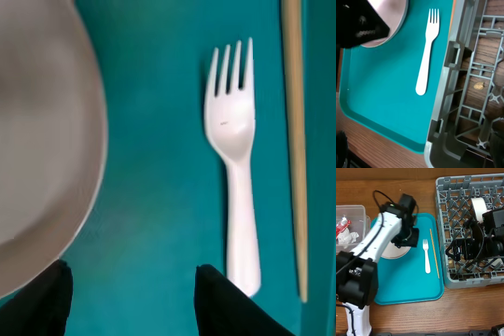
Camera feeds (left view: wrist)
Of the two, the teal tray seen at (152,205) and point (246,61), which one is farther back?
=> The farther one is the teal tray seen at (152,205).
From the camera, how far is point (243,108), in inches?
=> About 5.8 inches from the camera.
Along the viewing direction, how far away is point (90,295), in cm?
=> Point (90,295) sits about 18.0 centimetres away.
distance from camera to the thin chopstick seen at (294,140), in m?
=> Depth: 0.166 metres.
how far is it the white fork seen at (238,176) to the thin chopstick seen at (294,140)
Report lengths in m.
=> Looks like 0.036 metres.
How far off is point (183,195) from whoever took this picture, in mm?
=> Depth: 166 millimetres.
